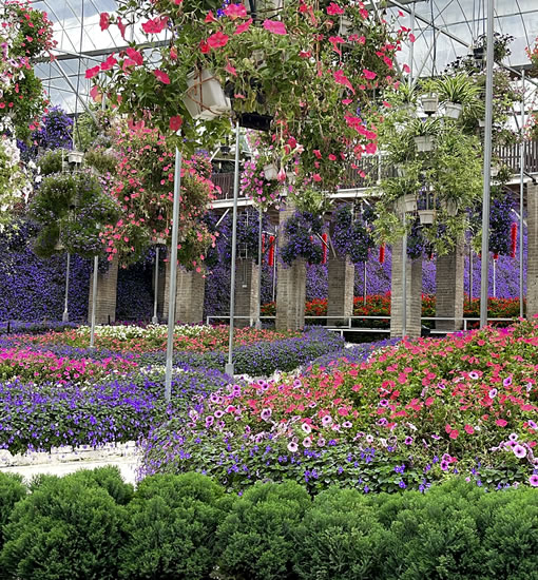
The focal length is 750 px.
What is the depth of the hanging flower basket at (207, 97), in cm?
377.3
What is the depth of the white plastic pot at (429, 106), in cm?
1178.1
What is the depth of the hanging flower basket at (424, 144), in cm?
1190.2
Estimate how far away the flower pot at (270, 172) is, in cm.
793.4
